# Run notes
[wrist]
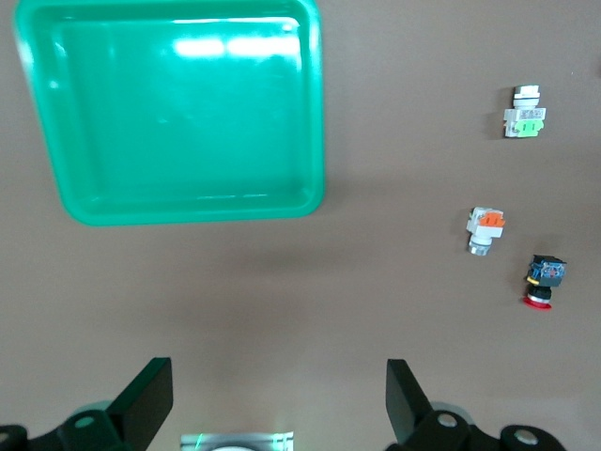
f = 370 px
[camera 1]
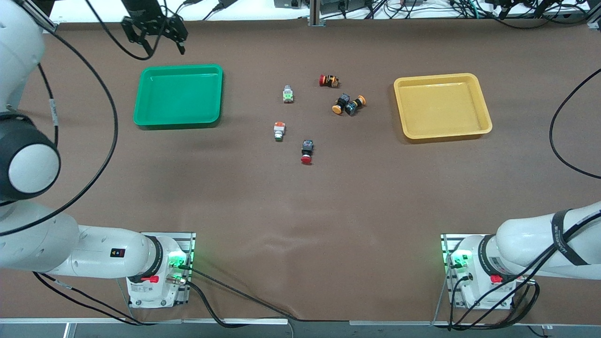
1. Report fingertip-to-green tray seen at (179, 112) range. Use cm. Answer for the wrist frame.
That's about 38.5 centimetres.
